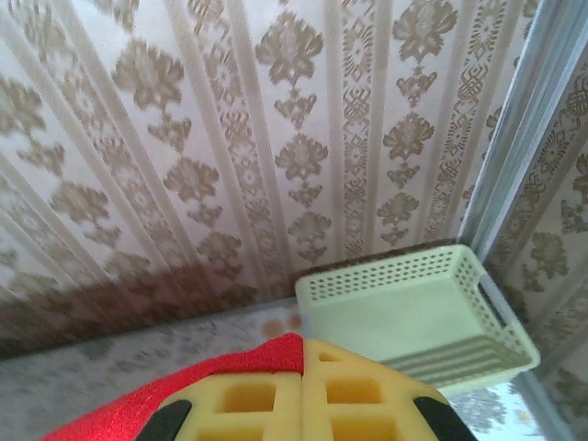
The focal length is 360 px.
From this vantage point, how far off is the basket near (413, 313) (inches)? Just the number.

23.7

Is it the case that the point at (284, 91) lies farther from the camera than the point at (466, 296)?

no

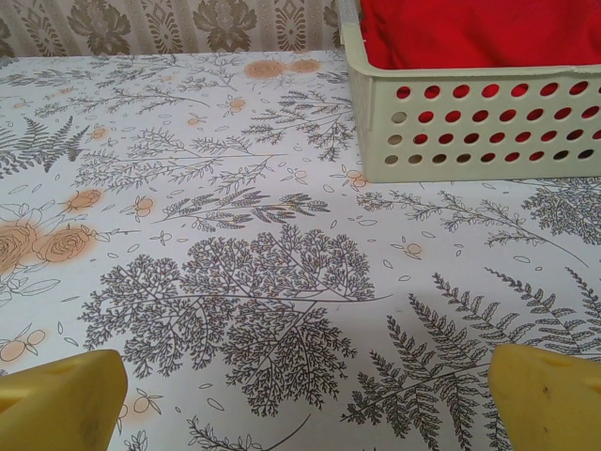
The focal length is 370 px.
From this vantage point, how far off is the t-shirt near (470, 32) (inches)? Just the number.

9.8

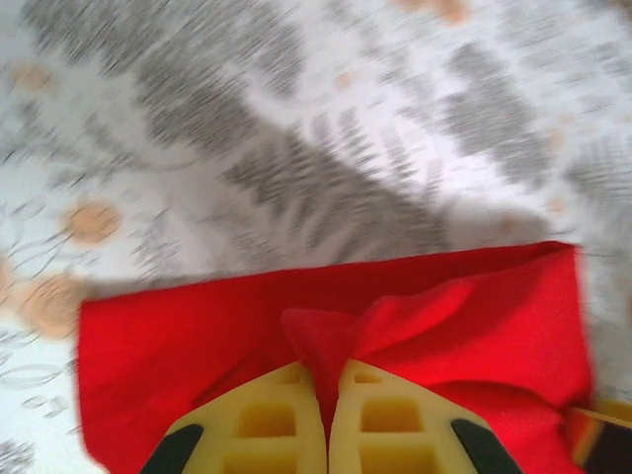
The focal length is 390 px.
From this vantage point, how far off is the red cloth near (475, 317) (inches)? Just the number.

8.7

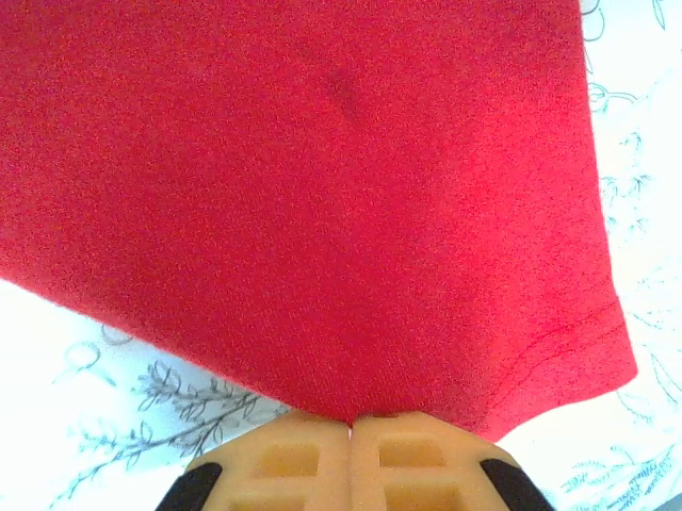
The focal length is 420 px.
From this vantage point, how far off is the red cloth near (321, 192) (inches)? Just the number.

3.8

